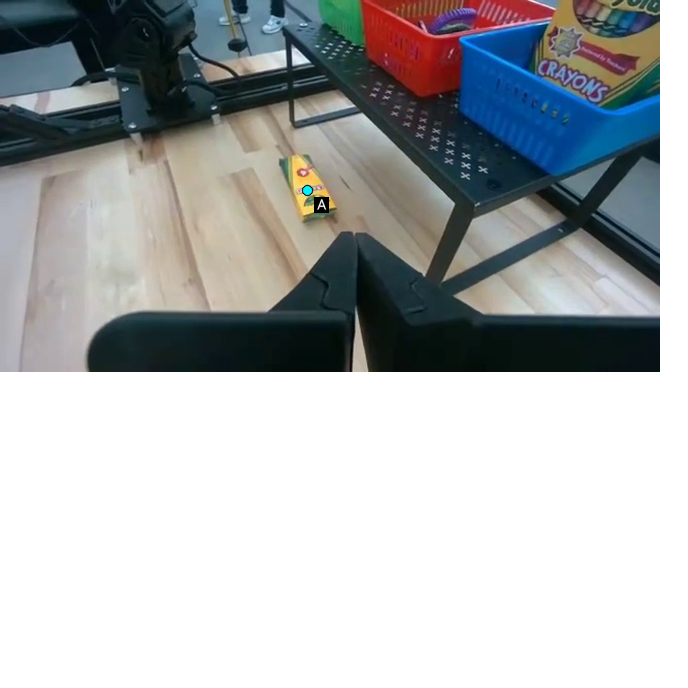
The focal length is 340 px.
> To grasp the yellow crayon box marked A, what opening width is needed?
Something like 3.7 centimetres.
